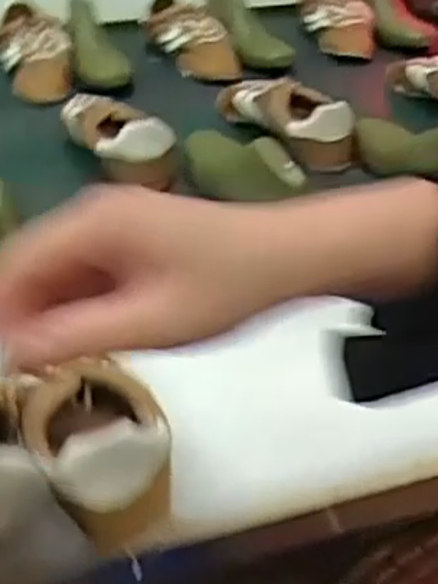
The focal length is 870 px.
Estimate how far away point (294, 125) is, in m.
1.084
